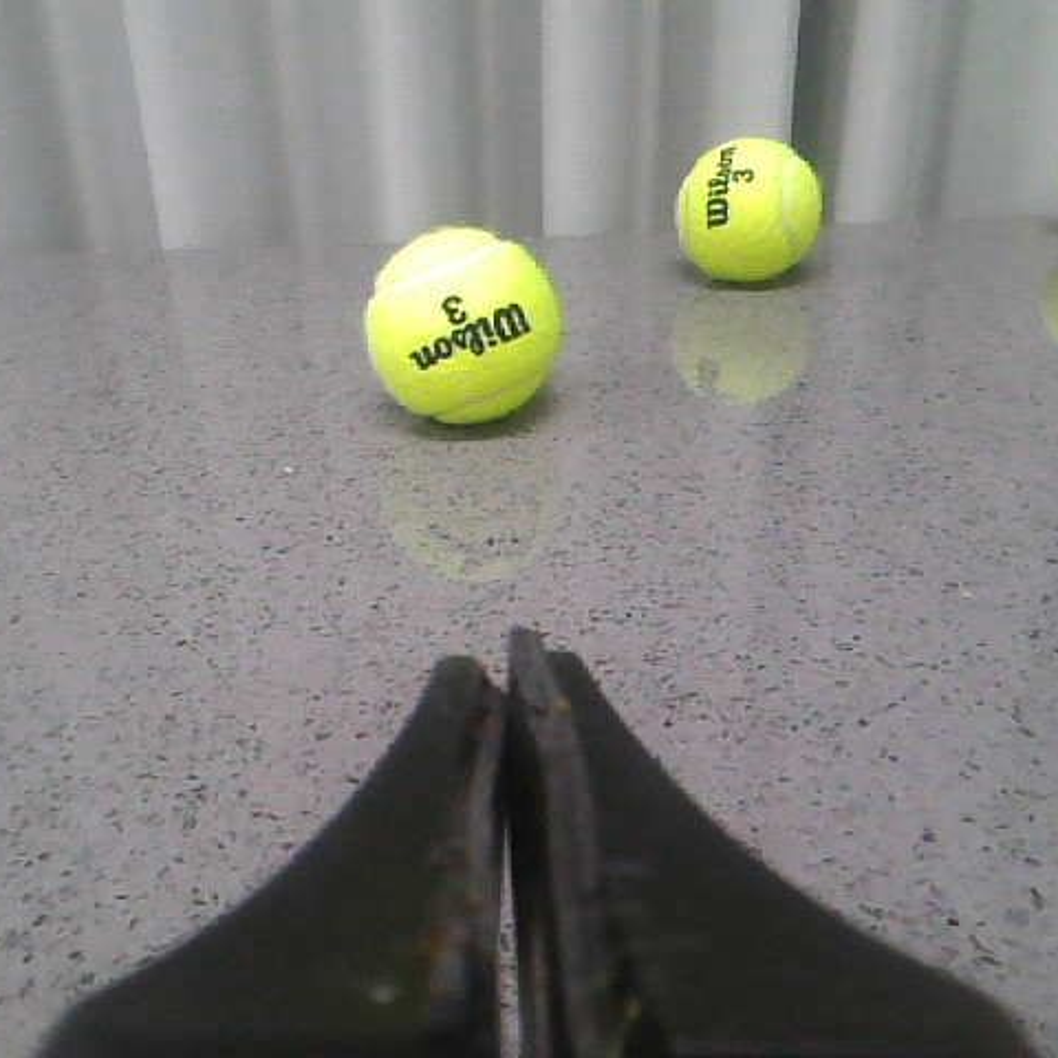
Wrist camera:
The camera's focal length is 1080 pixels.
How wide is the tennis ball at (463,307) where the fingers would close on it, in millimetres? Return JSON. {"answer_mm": 67}
